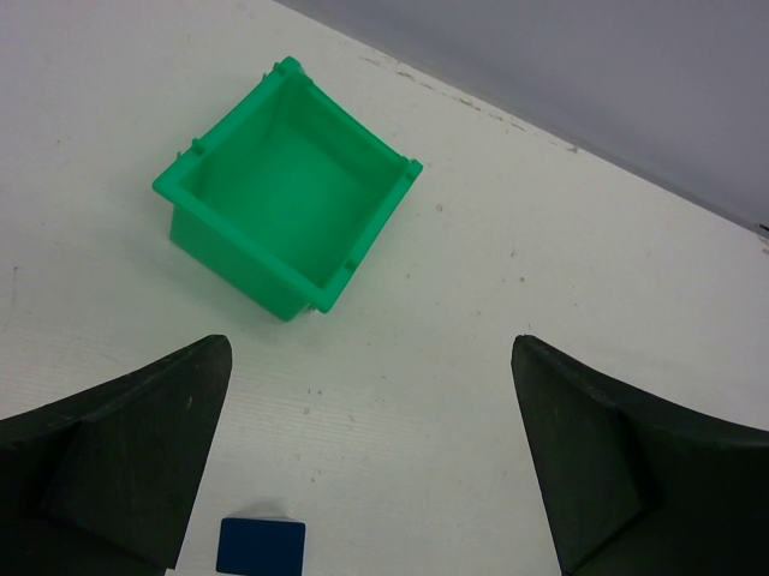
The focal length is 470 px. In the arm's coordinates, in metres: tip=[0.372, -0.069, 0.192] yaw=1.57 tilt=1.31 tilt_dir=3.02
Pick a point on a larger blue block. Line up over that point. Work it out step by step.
Larger blue block: pixel (255, 546)
Where the gripper would land: (252, 443)
Gap right in the image: about 0.005 m
Gap up in the image: about -0.061 m
Image right, in the arm's axes = (cos(yaw), sin(yaw)) = (cos(1.57), sin(1.57)) = (0.001, 1.000)
Image up, in the arm's axes = (-sin(yaw), cos(yaw)) = (-1.000, 0.001)
Move = gap right * image right + gap up * image up = 0.005 * (0.001, 1.000) + (-0.061) * (-1.000, 0.001) = (0.061, 0.005) m
New position = tip + move = (0.372, -0.069) + (0.061, 0.005) = (0.433, -0.064) m
Length of the move = sqrt(0.061^2 + 0.005^2) = 0.061 m
Lined up already (within 0.02 m)? 0.061 >= 0.02, so no
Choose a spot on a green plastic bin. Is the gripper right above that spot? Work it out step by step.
Green plastic bin: pixel (284, 195)
Where the gripper would land: (252, 443)
Gap right in the image: about -0.001 m
Gap up in the image: about 0.191 m
Image right, in the arm's axes = (cos(yaw), sin(yaw)) = (cos(1.57), sin(1.57)) = (0.001, 1.000)
Image up, in the arm's axes = (-sin(yaw), cos(yaw)) = (-1.000, 0.001)
Move = gap right * image right + gap up * image up = -0.001 * (0.001, 1.000) + 0.191 * (-1.000, 0.001) = (-0.191, -0.001) m
New position = tip + move = (0.372, -0.069) + (-0.191, -0.001) = (0.181, -0.070) m
Length of the move = sqrt((-0.191)^2 + (-0.001)^2) = 0.191 m
Lined up (within 0.02 m)? 0.191 >= 0.02, so no
